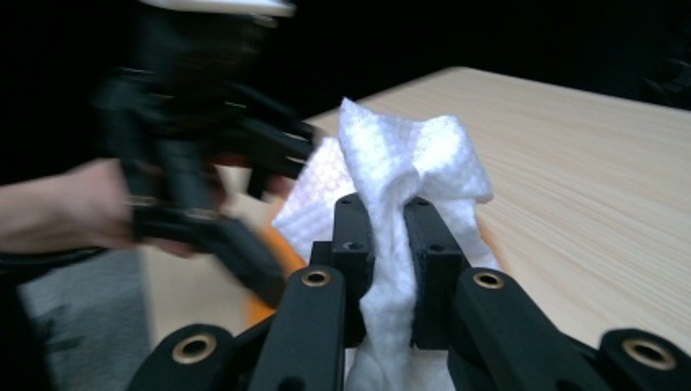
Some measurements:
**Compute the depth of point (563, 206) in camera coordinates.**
12.4 in

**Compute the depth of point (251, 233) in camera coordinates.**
5.5 in

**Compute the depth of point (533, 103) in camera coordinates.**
19.6 in

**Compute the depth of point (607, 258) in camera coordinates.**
10.2 in

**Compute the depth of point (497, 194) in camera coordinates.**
13.5 in

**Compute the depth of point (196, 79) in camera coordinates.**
6.6 in

